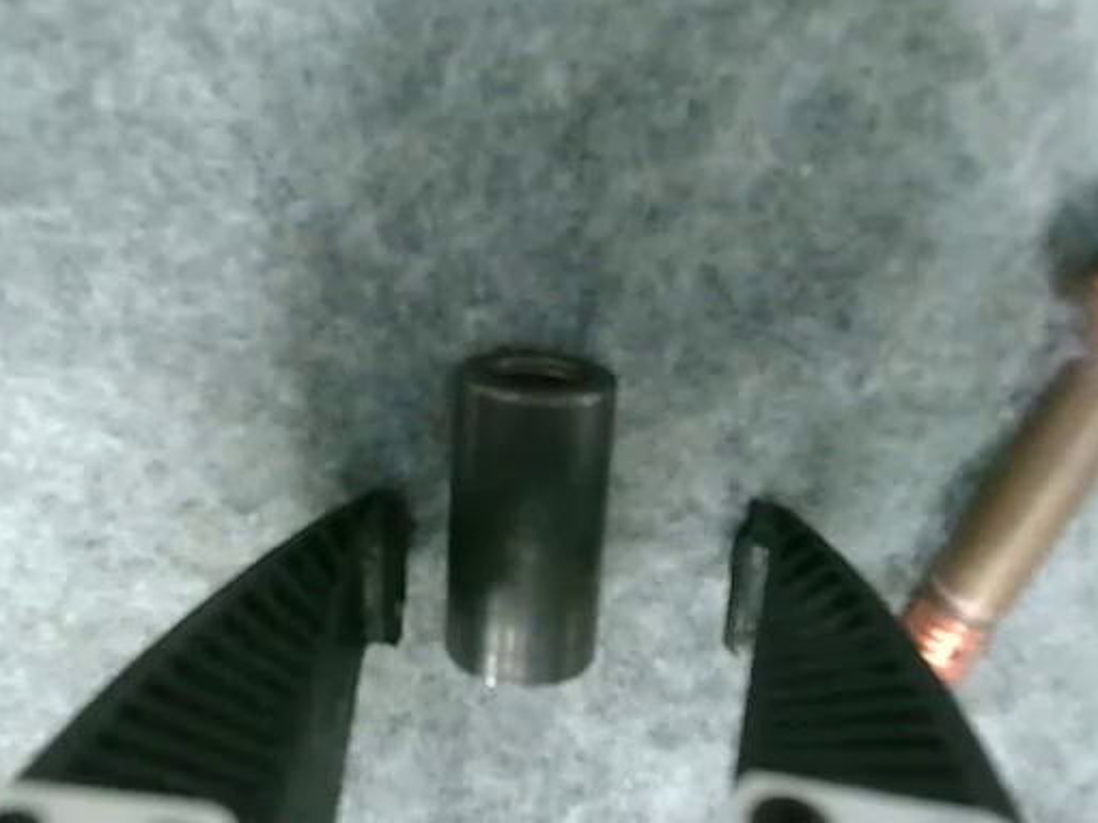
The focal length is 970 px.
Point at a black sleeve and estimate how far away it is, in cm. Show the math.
Location: (528, 511)
Edge pixels: (516, 683), (537, 348)
Apparent size = √((537 - 516)² + (683 - 348)²) = 336 px
Actual size ≈ 4.3 cm
Distance = focal length × actual size / apparent size = 970 × 4.3 / 336 = 12.4 cm
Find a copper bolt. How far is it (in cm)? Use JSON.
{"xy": [1045, 479], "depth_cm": 12.0}
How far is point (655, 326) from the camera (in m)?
0.122
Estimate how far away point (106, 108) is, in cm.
11.2
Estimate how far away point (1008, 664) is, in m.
0.134
